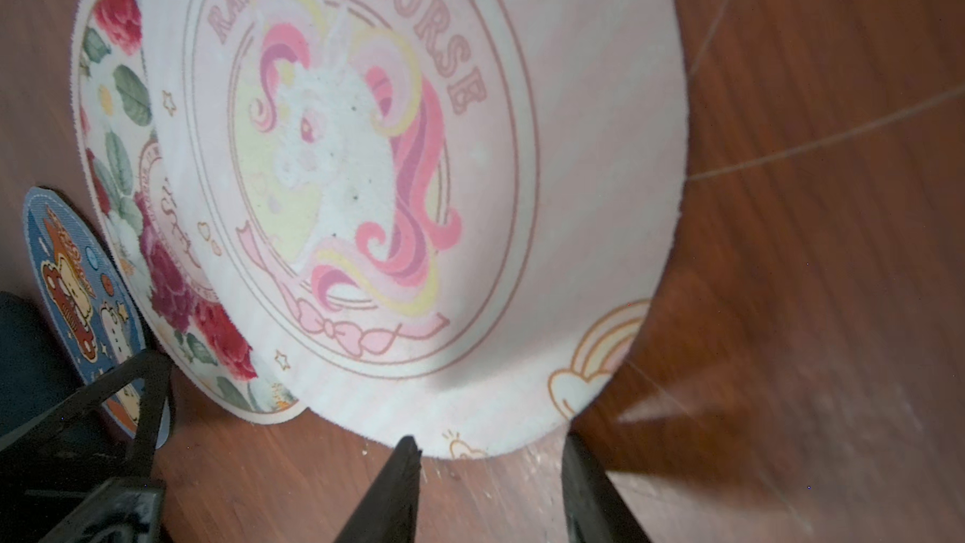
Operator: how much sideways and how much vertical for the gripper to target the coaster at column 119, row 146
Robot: left by 17cm, up by 6cm
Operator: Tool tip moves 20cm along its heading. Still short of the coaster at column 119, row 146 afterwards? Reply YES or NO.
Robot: NO
